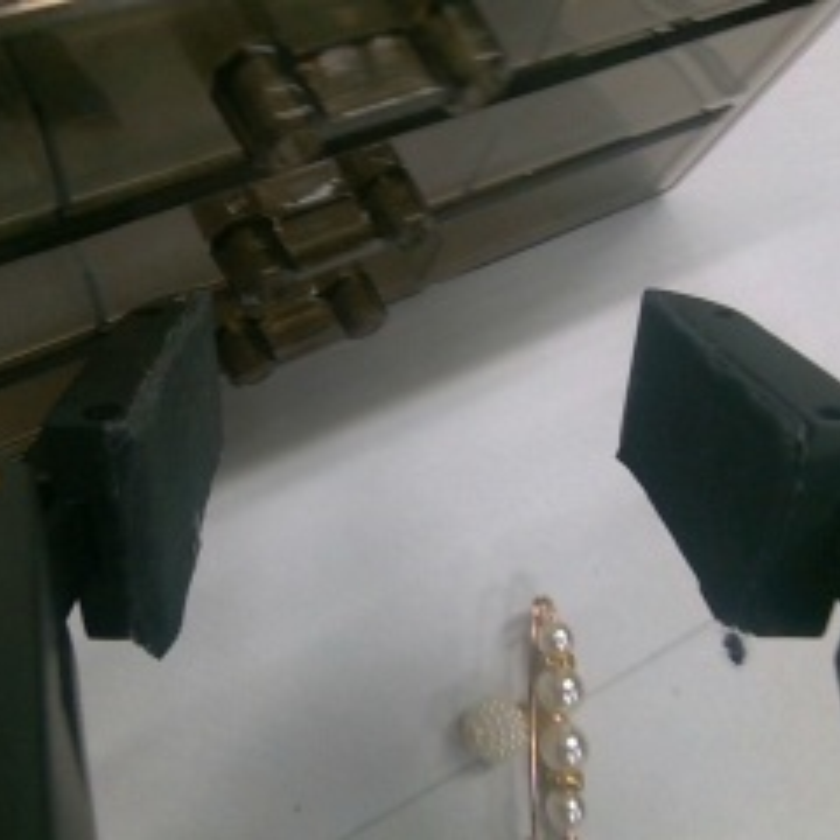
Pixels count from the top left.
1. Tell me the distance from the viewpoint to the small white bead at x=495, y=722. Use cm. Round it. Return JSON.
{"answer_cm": 14}
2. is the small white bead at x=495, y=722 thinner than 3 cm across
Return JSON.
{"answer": true}
